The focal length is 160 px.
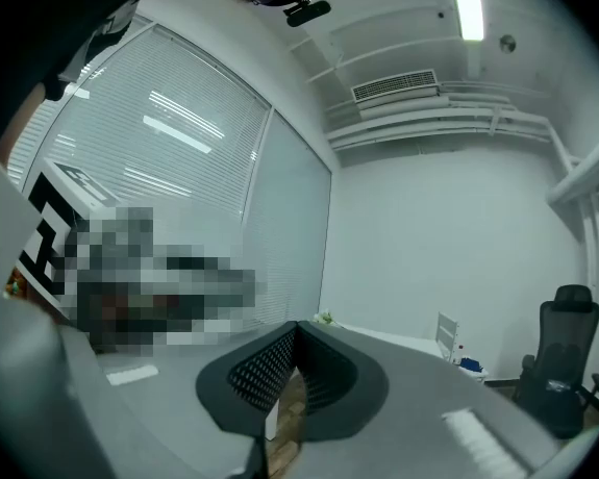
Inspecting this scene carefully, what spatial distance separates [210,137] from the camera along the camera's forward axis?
78.1 cm

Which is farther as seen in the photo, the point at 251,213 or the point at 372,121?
the point at 372,121

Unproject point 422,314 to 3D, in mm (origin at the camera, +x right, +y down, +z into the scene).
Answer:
(1331, 801, 1333)

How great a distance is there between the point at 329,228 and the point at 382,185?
1054 millimetres

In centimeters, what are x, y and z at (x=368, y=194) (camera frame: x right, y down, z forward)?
(100.0, -67.0, 216.1)

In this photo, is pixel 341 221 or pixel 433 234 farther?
pixel 341 221

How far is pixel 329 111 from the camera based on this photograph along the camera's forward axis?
211.1 centimetres

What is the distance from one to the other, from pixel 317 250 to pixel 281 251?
51.8 cm

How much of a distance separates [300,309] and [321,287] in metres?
0.41

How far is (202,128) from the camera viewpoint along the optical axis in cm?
73.5

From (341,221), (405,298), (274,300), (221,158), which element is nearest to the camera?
(221,158)

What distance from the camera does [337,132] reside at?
1.97 metres

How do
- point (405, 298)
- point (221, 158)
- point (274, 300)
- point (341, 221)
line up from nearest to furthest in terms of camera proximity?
point (221, 158) < point (274, 300) < point (405, 298) < point (341, 221)

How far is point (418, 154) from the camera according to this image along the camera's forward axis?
1855 millimetres

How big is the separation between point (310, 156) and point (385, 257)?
4.789 ft

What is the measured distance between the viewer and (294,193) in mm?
1362

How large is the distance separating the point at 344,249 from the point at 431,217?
1.20 meters

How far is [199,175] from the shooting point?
762 millimetres

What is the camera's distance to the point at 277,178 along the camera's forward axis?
1207 mm

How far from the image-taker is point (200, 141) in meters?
0.74

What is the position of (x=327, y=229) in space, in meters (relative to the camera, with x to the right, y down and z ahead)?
(0.336, -0.120, 1.864)

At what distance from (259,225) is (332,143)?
1.85 metres

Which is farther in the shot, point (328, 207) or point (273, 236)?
point (328, 207)
